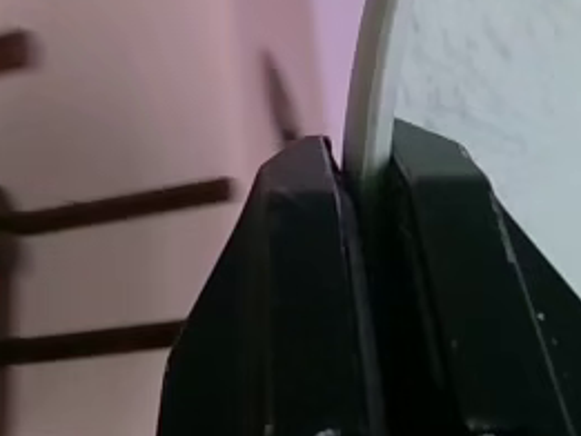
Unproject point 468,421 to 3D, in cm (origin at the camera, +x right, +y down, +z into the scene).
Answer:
(1.2, 1.4, 6.3)

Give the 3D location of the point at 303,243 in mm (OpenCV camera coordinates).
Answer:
(1, 2, 74)

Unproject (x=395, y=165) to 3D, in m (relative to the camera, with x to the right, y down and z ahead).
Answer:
(0.010, -0.005, 0.082)

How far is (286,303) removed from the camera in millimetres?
69

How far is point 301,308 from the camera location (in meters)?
0.07

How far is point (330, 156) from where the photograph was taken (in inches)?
3.38

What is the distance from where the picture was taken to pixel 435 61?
0.371ft

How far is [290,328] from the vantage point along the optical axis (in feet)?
0.22

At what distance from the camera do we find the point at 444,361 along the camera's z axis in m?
0.07

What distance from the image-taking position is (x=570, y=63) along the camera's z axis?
0.416 ft

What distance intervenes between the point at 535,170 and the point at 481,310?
0.197ft

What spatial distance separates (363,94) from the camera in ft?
0.28

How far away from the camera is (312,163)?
84mm

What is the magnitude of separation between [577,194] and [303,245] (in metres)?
0.07
